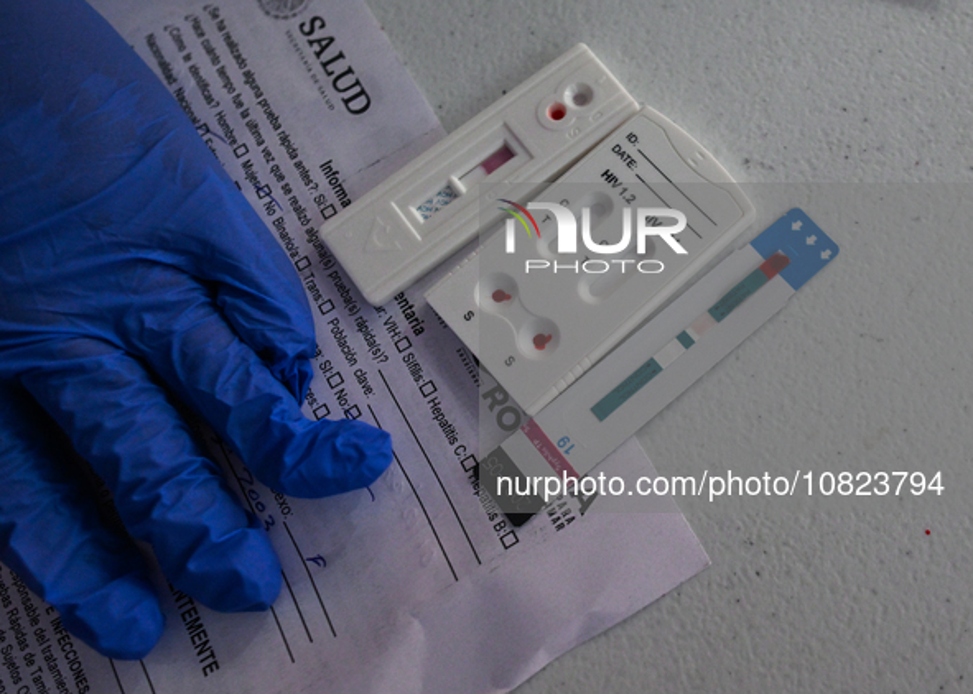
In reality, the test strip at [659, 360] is 0.016m wide.
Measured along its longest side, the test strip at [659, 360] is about 0.091m.
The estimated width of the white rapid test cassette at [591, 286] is 0.035m.
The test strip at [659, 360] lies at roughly 0.189m from the camera.
